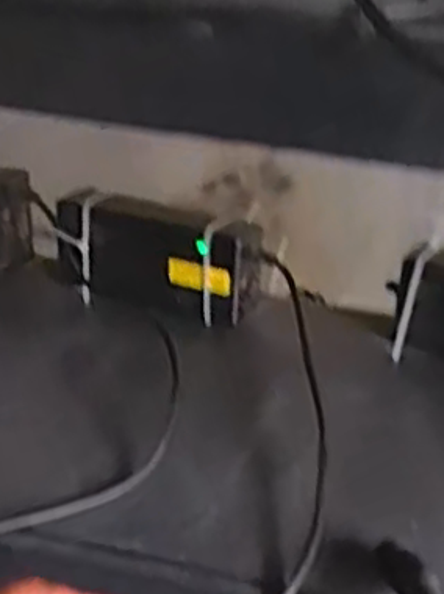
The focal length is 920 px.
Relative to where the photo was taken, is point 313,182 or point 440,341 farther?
point 313,182

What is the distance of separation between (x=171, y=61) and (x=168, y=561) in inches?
10.72

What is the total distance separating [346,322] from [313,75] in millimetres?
447

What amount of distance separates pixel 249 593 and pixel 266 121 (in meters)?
0.258

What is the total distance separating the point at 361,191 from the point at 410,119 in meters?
1.112

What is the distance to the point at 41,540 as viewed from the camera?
528 mm

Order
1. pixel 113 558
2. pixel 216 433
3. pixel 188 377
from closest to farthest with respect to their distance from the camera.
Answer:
pixel 113 558
pixel 216 433
pixel 188 377

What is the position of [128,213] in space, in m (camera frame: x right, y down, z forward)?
(-0.079, -0.071, 0.818)

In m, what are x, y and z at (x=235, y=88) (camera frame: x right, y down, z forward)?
(0.006, -0.083, 0.383)

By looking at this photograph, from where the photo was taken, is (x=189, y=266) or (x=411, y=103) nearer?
(x=411, y=103)

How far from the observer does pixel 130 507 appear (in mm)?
544

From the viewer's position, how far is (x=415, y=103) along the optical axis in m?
0.352

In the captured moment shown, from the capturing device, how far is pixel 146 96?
1.309 feet

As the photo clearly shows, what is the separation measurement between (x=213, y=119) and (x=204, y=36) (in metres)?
0.033

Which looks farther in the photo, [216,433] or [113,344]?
[113,344]

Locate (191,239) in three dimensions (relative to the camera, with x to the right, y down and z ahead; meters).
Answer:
(-0.025, -0.047, 0.795)

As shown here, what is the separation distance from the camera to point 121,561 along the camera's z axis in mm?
512

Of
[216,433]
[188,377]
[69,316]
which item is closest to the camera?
[216,433]

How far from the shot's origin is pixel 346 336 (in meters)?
0.768

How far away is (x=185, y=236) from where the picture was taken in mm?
794

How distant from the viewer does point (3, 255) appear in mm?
826

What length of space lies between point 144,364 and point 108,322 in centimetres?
8.6

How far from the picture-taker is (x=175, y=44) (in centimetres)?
38.1
